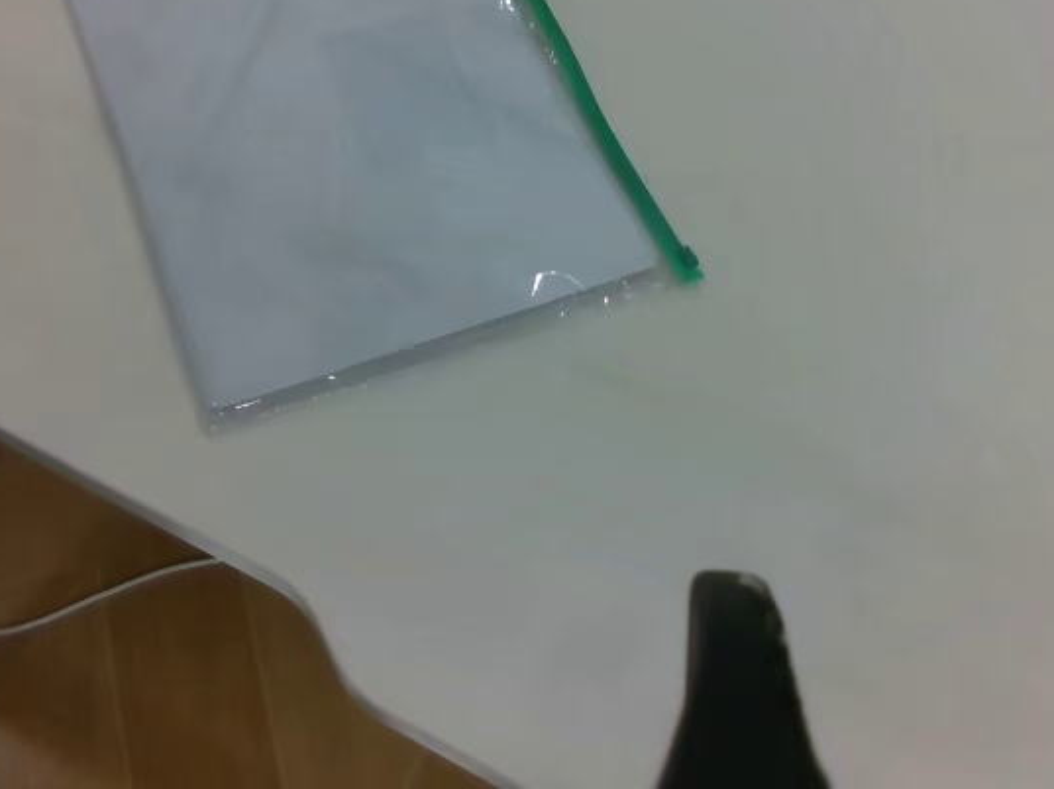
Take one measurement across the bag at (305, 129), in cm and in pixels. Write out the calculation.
Real size: about 22.1 cm
Endpoints: (131, 188), (548, 49)
Size in pixels = sqrt((548 - 131)^2 + (188 - 49)^2) = 440 px
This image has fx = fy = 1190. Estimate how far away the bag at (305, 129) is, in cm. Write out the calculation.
Depth = focal length * real size / size in pixels = 1190 * 22.1 / 440 = 59.8 cm
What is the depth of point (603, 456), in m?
0.510
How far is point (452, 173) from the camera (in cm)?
57.9
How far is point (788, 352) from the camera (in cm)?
54.3
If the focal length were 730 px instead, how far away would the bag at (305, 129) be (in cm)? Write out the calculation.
Depth = focal length * real size / size in pixels = 730 * 22.1 / 440 = 36.7 cm
